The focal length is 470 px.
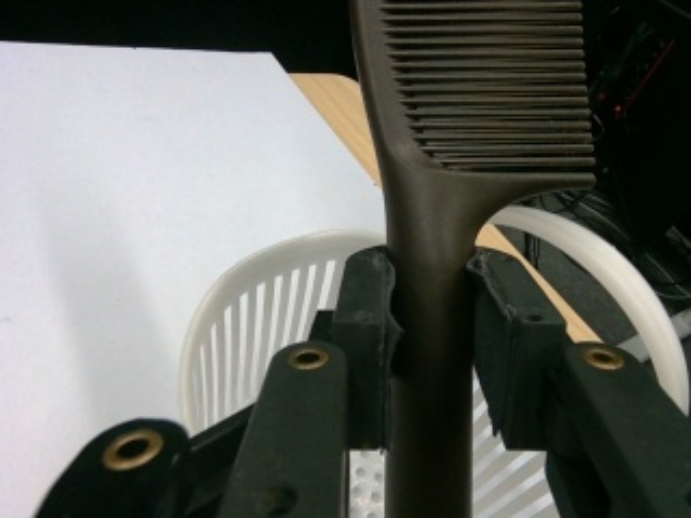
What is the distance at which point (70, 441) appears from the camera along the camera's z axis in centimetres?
19.0

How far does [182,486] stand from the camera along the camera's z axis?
60 mm

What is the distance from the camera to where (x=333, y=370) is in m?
0.067

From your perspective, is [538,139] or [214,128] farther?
[214,128]

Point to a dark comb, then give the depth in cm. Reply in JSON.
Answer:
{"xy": [478, 130], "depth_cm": 9.6}

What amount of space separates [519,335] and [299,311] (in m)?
0.116

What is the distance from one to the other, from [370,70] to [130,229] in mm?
211

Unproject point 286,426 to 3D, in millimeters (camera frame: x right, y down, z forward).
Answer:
(-7, 20, 57)

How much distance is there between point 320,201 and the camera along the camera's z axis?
0.324 meters

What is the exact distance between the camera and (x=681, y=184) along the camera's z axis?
120.4 centimetres

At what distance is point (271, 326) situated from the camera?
6.84 inches

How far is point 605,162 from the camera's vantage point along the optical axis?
149.4 cm

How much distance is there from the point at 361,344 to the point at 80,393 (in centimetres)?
17.6

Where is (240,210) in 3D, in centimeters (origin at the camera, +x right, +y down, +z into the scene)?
(-6.4, -3.0, 30.1)

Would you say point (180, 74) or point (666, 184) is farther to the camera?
point (666, 184)

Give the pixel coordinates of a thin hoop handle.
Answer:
(625, 296)

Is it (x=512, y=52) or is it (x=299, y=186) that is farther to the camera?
(x=299, y=186)

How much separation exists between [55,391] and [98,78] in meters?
0.253

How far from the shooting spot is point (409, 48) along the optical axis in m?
0.100
